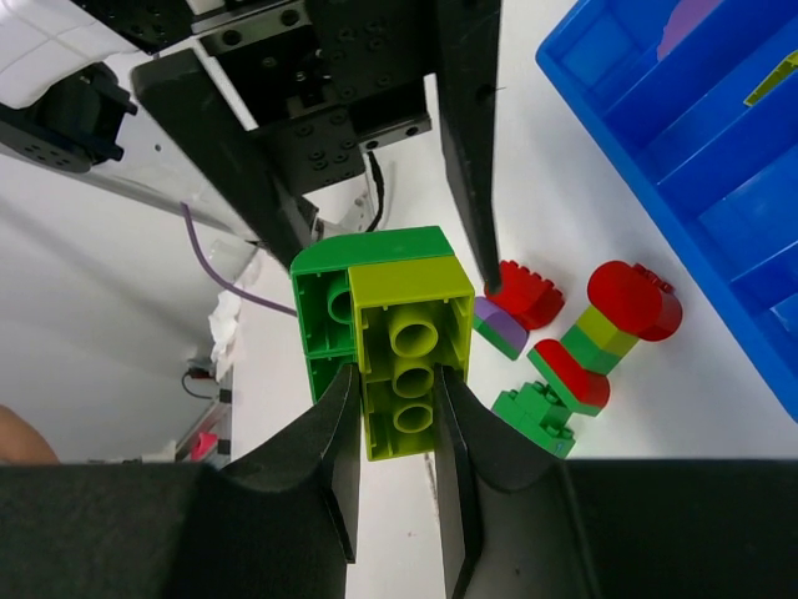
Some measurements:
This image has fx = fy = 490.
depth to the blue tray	34.1 cm.
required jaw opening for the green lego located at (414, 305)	3.1 cm.
